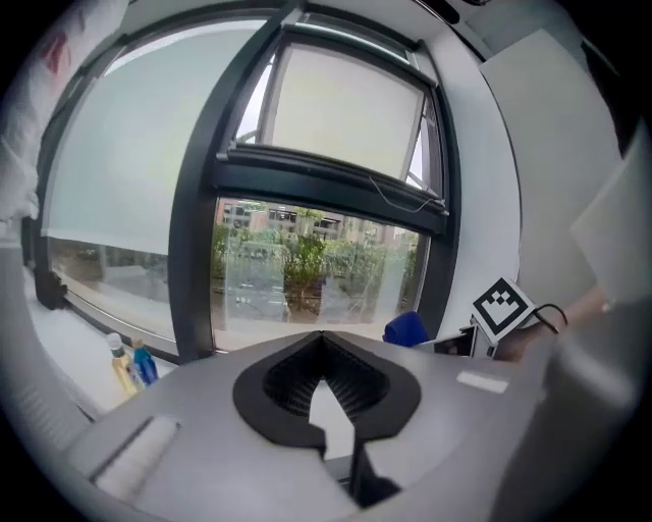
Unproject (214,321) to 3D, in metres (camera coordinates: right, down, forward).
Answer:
(-0.429, 0.246, 0.506)

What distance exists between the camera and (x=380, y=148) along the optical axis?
64.8cm

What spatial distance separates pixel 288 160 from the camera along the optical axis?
1.204 feet

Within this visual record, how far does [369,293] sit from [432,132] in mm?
853

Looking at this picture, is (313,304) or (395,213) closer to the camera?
(395,213)

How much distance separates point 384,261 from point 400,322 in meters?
0.446

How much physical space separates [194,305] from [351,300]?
585 millimetres

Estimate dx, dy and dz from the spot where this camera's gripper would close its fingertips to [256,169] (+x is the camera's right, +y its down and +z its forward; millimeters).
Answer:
(-192, -299, 257)

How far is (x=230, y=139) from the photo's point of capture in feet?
1.076

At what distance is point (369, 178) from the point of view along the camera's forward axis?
422 mm

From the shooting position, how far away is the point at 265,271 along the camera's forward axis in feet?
1.836

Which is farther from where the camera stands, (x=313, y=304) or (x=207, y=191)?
(x=313, y=304)

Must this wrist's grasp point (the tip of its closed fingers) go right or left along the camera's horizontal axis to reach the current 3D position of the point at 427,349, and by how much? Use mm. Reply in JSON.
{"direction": "right", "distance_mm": 153}

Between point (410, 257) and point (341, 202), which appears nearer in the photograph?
point (341, 202)

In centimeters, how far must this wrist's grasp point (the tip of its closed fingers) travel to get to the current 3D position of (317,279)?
49.9

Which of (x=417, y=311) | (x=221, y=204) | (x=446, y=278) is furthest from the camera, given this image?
(x=417, y=311)

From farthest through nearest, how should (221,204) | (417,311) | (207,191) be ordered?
(417,311) > (221,204) > (207,191)

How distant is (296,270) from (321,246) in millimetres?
133

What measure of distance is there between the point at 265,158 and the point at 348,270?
492mm

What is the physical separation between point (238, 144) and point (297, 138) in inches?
13.88

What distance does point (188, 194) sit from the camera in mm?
303

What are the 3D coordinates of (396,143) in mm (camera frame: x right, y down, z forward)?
(385, -612, 651)

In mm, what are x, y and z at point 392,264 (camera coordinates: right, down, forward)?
(312, 24, 660)

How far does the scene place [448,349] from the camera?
0.166m

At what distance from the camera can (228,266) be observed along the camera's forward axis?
0.522m

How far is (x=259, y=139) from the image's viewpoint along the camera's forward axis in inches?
22.65

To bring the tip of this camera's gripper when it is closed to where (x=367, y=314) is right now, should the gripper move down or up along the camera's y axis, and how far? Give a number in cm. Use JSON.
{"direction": "down", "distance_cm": 20.7}
